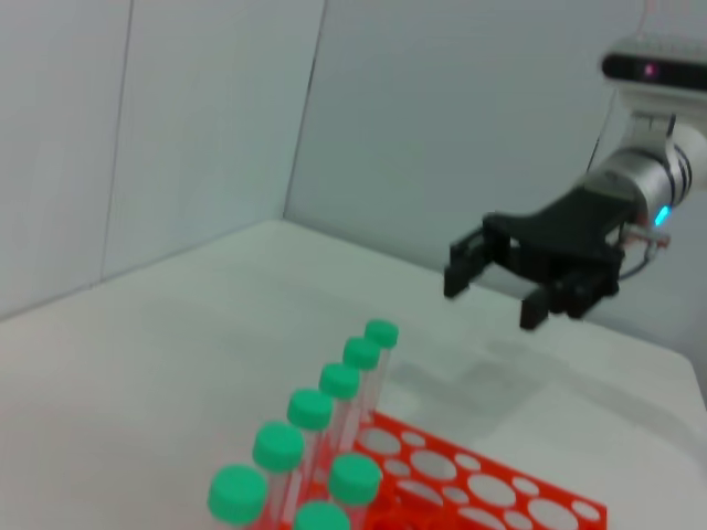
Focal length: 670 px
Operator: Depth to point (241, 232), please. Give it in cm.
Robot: Point (241, 232) sits about 88.7cm away.
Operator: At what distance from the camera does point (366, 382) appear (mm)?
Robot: That's 385mm.
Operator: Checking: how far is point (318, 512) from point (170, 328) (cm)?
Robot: Roughly 38.0cm in a straight line.
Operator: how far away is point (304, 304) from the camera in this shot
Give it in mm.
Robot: Looks like 718mm.
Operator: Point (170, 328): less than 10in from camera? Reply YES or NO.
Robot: NO
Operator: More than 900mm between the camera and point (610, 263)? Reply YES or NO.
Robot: NO
